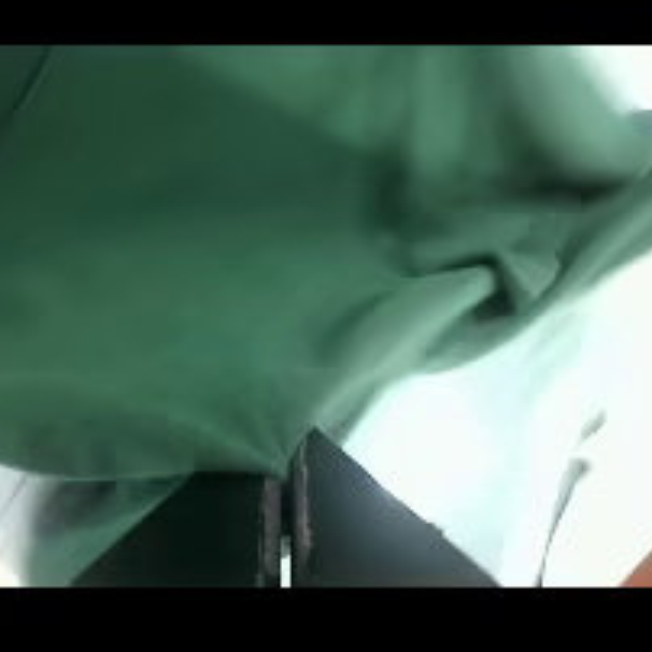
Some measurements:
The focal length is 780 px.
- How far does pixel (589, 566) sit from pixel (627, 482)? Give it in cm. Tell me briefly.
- About 13.1 centimeters apart.
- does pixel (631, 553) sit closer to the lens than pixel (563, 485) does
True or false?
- false
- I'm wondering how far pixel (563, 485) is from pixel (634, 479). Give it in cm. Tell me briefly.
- Close to 28.2 centimeters.
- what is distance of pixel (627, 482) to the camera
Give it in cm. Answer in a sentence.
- I'd estimate 99.6 centimeters.
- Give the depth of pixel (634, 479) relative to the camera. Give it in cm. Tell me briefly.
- Roughly 102.1 centimeters.
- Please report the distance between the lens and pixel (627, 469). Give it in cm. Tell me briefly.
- About 98.1 centimeters from the camera.
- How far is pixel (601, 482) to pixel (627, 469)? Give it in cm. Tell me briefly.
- Around 10.2 centimeters.
